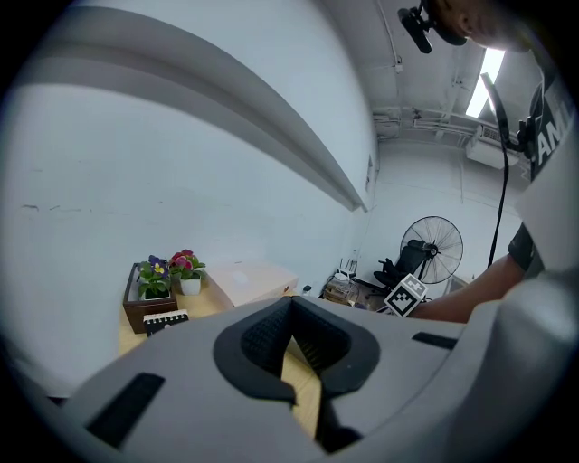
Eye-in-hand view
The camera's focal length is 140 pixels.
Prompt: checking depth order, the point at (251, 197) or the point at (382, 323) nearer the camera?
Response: the point at (382, 323)

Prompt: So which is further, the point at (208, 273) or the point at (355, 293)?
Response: the point at (355, 293)

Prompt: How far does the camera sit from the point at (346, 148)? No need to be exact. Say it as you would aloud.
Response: nine hundred forty-one millimetres

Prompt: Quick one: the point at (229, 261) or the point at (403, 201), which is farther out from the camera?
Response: the point at (403, 201)

